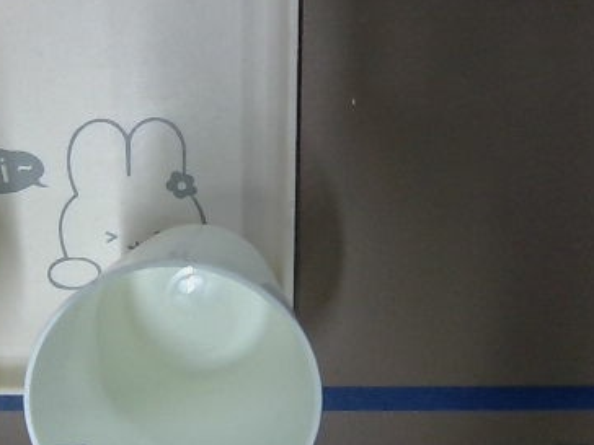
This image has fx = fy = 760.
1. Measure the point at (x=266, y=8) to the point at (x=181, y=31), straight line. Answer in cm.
3.0 cm
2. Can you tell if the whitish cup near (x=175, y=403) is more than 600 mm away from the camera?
nope
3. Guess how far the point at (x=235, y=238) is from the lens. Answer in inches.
10.5 in
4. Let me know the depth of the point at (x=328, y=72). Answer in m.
0.265 m
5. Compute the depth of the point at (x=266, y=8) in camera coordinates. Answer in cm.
25.6 cm
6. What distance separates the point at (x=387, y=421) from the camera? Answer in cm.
29.6 cm
